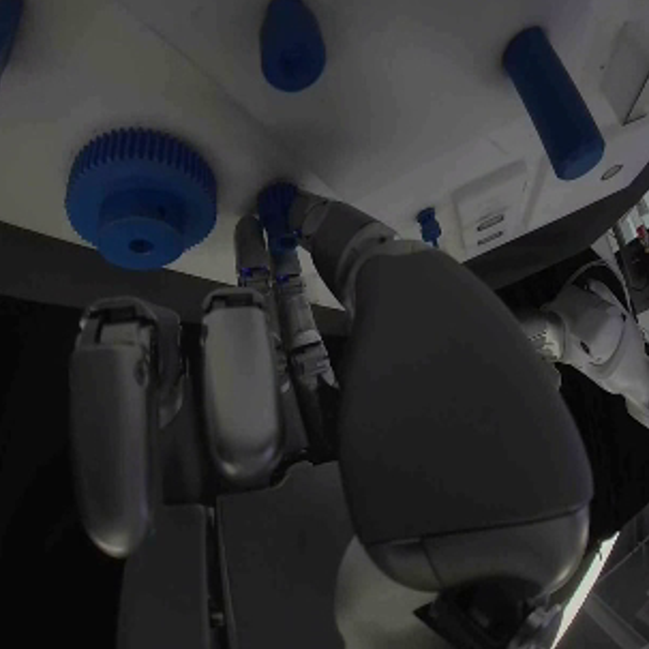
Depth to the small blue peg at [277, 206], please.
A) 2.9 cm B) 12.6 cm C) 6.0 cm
B) 12.6 cm
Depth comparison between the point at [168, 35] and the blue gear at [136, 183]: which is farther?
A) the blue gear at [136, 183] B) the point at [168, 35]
A) the blue gear at [136, 183]
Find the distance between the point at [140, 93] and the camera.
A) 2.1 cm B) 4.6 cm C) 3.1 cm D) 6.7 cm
D) 6.7 cm
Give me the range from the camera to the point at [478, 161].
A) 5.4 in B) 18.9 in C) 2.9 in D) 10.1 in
A) 5.4 in
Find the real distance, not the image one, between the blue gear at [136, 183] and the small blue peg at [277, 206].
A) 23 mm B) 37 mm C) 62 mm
C) 62 mm
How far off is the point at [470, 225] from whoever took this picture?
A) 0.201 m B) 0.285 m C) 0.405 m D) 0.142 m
A) 0.201 m
